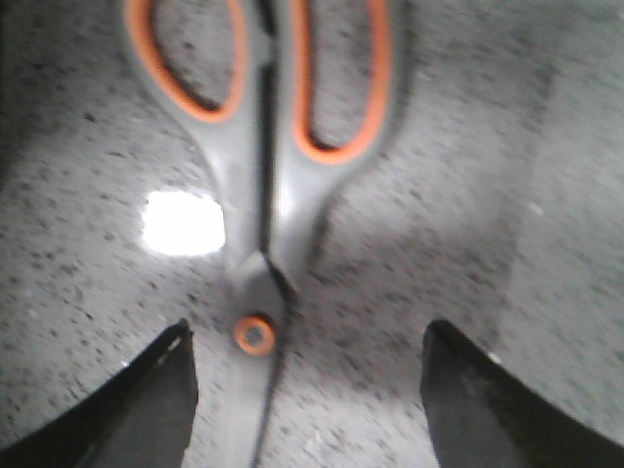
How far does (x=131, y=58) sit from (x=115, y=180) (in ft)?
0.121

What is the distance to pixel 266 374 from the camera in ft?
0.513

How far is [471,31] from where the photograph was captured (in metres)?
0.143

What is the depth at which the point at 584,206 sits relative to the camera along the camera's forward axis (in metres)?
0.150

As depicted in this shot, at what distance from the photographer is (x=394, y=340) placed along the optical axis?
158mm

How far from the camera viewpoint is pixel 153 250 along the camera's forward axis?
0.156 metres

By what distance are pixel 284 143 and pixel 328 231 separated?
3.1cm

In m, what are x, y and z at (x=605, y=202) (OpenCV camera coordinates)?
(0.087, -0.009, 0.149)

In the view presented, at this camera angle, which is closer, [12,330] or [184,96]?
[184,96]

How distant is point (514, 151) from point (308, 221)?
64mm

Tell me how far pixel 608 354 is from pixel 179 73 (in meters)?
0.156

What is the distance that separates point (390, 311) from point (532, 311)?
43 mm

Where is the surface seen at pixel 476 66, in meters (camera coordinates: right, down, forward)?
(0.048, -0.049, 0.144)

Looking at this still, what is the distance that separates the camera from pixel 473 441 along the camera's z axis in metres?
0.087

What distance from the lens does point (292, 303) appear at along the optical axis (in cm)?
15.7

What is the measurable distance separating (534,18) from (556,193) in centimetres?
5.1

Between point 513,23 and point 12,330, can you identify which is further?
point 12,330

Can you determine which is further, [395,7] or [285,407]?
[285,407]

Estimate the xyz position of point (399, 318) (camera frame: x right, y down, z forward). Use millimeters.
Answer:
(27, 27, 157)

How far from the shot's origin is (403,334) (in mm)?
158

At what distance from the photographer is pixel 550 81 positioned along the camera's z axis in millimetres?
144
